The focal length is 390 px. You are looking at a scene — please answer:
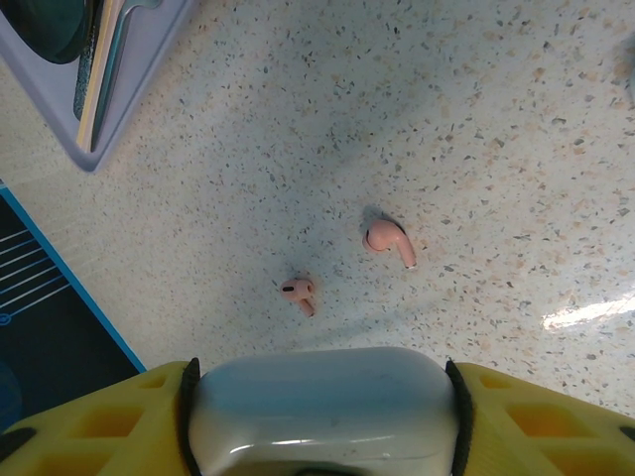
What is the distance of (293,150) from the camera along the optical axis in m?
0.223

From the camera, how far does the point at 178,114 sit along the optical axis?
267mm

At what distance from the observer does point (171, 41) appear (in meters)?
0.234

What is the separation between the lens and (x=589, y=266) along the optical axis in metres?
0.160

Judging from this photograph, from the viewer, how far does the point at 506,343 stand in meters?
0.200

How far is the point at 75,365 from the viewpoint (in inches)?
23.22

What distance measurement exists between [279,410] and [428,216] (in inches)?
5.52

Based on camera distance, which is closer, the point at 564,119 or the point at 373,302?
the point at 564,119

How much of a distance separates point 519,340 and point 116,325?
54.3 cm

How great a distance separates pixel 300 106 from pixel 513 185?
4.45 inches

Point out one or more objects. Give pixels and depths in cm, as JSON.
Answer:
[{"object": "flat speckled tabletop", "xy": [516, 119], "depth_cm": 15.1}, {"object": "tray", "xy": [113, 109], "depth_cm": 30.2}]

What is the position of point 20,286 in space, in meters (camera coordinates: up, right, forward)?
(-0.068, -0.458, 0.590)

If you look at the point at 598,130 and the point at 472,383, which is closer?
the point at 472,383

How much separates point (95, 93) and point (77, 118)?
5.1 centimetres

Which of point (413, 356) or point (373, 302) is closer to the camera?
point (413, 356)

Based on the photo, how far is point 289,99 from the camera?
0.684 ft

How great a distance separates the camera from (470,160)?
0.554 feet

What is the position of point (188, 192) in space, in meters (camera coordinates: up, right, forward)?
(0.038, -0.102, 0.303)
